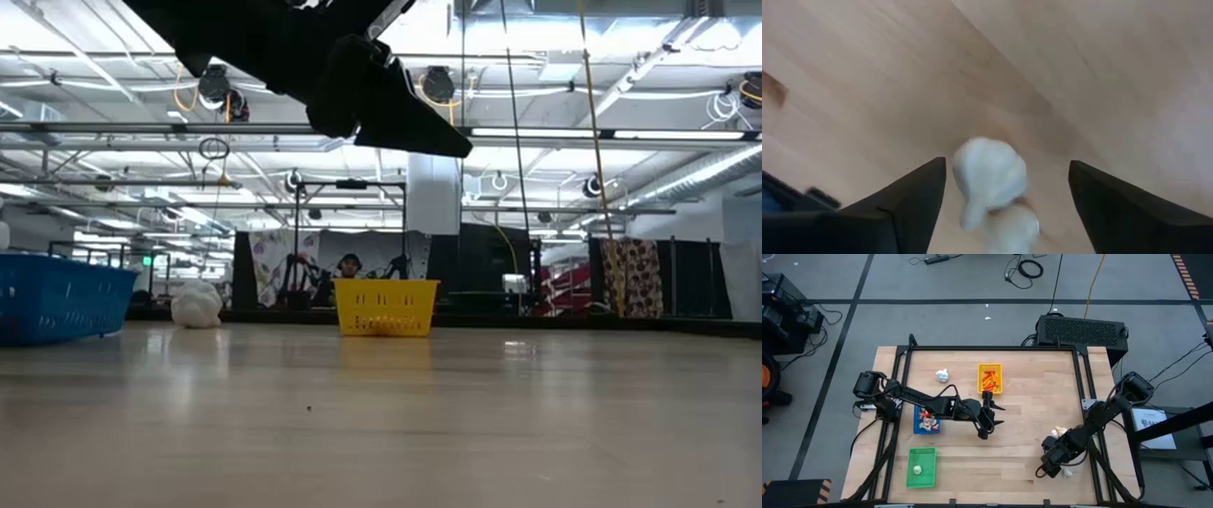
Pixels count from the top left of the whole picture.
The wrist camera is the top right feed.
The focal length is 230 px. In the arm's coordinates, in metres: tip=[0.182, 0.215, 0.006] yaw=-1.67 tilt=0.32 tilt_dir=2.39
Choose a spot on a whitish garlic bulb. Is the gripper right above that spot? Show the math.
Whitish garlic bulb: at (988, 177)
Spot straight below the gripper: (1010, 167)
Offset right in the image ≈ -0.008 m
Offset up in the image ≈ 0.003 m
Image right, in the arm's axes = (cos(yaw), sin(yaw)) = (cos(-1.67), sin(-1.67)) = (-0.099, -0.995)
Image up, in the arm's axes = (-sin(yaw), cos(yaw)) = (0.995, -0.099)
Move = offset right × image right + offset up × image up = -0.008 × (-0.099, -0.995) + 0.003 × (0.995, -0.099) = (0.004, 0.008) m
New position = tip + move = (0.182, 0.215) + (0.004, 0.008) = (0.186, 0.223) m
Distance to move = √(0.004² + 0.008²) = 0.009 m
Lined up (within 0.02 m)? 0.009 < 0.02, so yes
